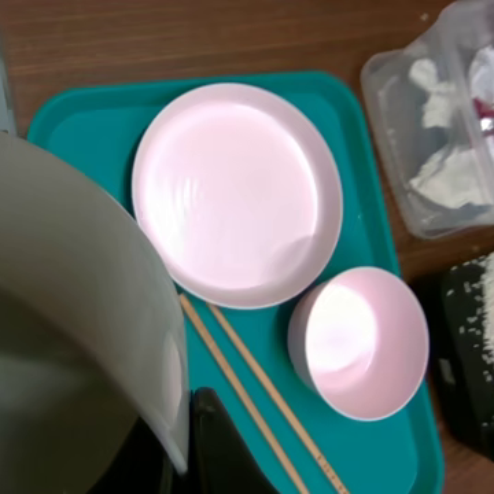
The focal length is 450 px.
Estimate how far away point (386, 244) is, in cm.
41.2
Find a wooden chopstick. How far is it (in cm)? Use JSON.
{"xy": [209, 342], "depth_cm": 35.7}
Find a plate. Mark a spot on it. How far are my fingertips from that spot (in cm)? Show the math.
Where the fingertips would meet: pixel (181, 406), depth: about 9.5 cm
Plate: pixel (236, 191), depth: about 38.1 cm
Forward = object depth - fingertip depth = 38.1 - 9.5 = 28.6 cm
Right of the fingertips: about 4.4 cm
Down from the fingertips: about -8.2 cm
Straight-line distance = sqrt(forward^2 + right^2 + down^2) = sqrt(28.6^2 + 4.4^2 + (-8.2)^2) = 30.1 cm
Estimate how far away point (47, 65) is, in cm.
35.1
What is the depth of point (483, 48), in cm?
47.3
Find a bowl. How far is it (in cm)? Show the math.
Position in the image: (358, 324)
Opposite edges: (312, 290), (415, 393)
Apparent size = sqrt((415 - 312)^2 + (393 - 290)^2) = 146 px
Actual size: about 12.1 cm
Distance from the camera = focal length * actual size / apparent size = 450 * 12.1 / 146 = 37.3 cm
